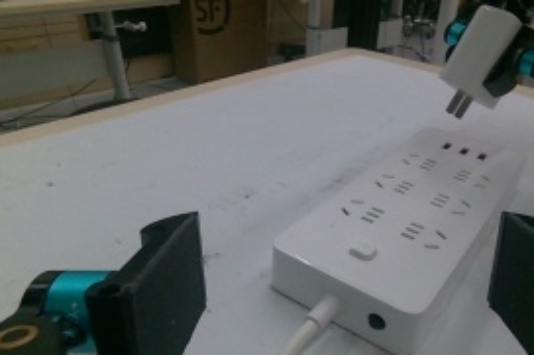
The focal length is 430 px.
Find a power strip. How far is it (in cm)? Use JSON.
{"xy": [405, 236], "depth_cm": 23.5}
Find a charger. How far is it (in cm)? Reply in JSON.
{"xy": [481, 57], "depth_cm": 26.3}
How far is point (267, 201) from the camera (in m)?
0.31
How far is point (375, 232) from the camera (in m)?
0.24
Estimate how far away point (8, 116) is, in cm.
193.6
